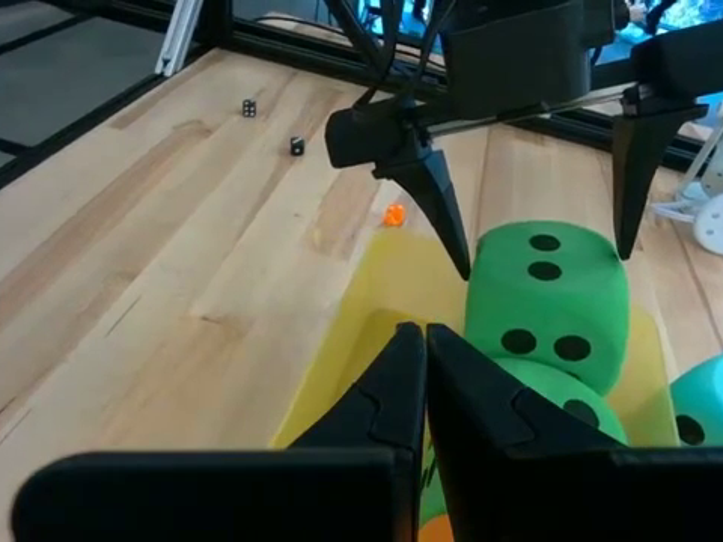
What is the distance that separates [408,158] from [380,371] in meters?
0.175

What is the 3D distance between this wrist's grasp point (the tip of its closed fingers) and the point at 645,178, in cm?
17.3

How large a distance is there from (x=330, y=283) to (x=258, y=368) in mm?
90

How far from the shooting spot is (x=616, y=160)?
0.235m

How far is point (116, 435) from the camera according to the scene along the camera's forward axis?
0.876 ft

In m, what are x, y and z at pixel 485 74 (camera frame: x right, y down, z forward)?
(0.045, -0.071, 0.175)

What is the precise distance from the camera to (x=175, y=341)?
316mm

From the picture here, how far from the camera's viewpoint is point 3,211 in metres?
0.376

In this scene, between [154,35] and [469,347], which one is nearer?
[469,347]

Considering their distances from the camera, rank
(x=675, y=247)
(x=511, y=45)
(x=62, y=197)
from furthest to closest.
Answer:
1. (x=675, y=247)
2. (x=62, y=197)
3. (x=511, y=45)

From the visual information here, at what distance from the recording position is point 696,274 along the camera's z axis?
0.451m

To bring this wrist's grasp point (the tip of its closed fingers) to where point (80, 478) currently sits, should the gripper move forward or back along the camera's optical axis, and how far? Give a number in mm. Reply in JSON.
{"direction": "back", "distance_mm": 72}

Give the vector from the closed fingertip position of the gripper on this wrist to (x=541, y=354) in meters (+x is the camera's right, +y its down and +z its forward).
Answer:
(0.070, 0.021, 0.121)

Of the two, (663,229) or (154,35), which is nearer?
(663,229)

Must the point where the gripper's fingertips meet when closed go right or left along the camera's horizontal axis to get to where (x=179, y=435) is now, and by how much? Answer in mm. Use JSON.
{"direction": "left", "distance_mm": 114}

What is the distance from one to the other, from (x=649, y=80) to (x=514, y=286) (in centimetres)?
10.9

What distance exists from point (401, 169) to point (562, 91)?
0.290 ft

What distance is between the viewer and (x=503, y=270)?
0.243 m

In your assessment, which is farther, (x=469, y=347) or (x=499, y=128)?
(x=499, y=128)

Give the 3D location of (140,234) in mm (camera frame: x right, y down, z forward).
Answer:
(-167, -28, 381)

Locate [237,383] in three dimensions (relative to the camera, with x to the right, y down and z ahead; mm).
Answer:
(-74, 67, 299)

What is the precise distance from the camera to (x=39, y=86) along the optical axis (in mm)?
2176

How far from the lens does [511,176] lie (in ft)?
1.740

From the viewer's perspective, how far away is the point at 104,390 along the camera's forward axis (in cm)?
28.4

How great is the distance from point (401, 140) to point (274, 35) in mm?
530

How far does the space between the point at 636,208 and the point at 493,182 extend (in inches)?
11.58

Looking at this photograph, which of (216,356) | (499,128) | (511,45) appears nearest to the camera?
(511,45)
